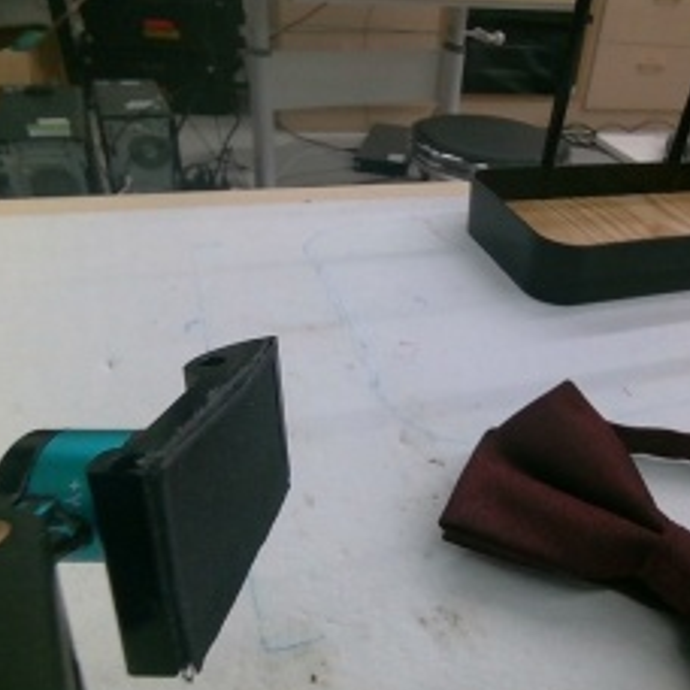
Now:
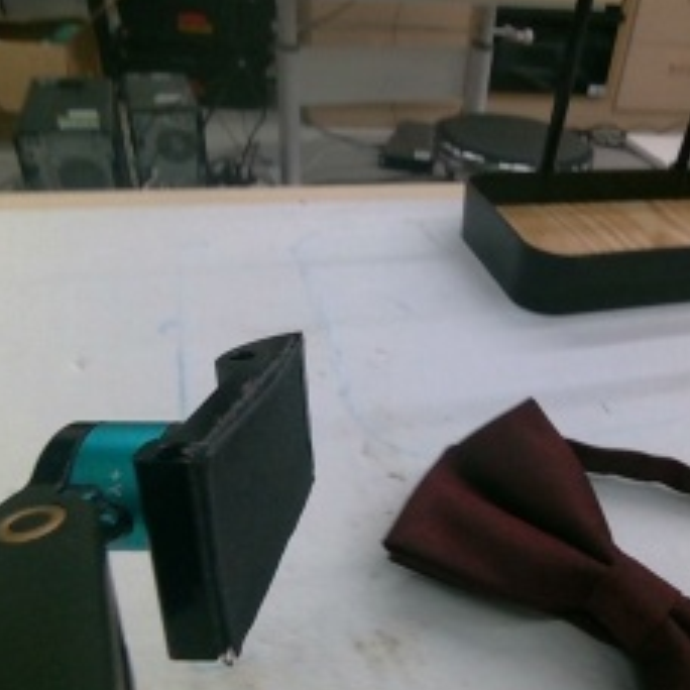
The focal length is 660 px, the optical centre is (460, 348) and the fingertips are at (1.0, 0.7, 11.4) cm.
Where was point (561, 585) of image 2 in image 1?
[615, 554]
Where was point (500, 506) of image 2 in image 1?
[547, 484]
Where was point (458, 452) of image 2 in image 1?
[501, 434]
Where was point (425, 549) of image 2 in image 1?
[480, 526]
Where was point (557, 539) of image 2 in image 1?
[608, 512]
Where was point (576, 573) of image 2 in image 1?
[629, 542]
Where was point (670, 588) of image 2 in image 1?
out of view
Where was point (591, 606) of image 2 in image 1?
[644, 574]
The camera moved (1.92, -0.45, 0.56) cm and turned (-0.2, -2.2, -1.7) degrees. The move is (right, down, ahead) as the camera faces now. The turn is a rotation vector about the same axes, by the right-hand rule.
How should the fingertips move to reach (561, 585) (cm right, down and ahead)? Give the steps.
In image 1: (615, 554)
Lens distortion: small
Without the rotation = (615, 554) rotated by (0.2, 2.2, 1.7) degrees = (636, 558)
Shift in x = 636 - 561 = 75 px
Pixels from centre = 636 - 460 = 176 px
Depth = (focal length * move right - pixels from centre * move ahead) / shift = (660 * 1.92 - 176 * 0.56) / 75 = (1267.2 - 98.56) / 75 = 1168.64 / 75 = 15.6 cm
Right of the camera = (x - centre x) * depth / focal length = (561 - 460) * 15.6 / 660 = 2.4 cm
Down from the camera = (y - centre y) * depth / focal length = (585 - 348) * 15.6 / 660 = 5.6 cm
From the fingertips = (right, down, depth) - fingertips = (2.4, 5.6, 15.6) - (1.0, 0.7, 11.4) = (1.4, 4.9, 4.2) cm
Is that point where the fingertips would close? no
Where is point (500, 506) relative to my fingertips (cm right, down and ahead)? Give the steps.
In image 1: (547, 484)
Lens distortion: small
Without the rotation = (547, 484) rotated by (0.2, 2.2, 1.7) degrees = (569, 485)
Shift in x = 569 - 500 = 69 px
Pixels from centre = 569 - 460 = 109 px
Depth = (focal length * move right - pixels from centre * move ahead) / shift = (660 * 1.92 - 109 * 0.56) / 69 = (1267.2 - 61.04) / 69 = 1206.16 / 69 = 17.5 cm
Right of the camera = (x - centre x) * depth / focal length = (500 - 460) * 17.5 / 660 = 1.1 cm
Down from the camera = (y - centre y) * depth / focal length = (506 - 348) * 17.5 / 660 = 4.2 cm
From the fingertips = (right, down, depth) - fingertips = (1.1, 4.2, 17.5) - (1.0, 0.7, 11.4) = (0.1, 3.5, 6.1) cm
Is that point where the fingertips would close? no
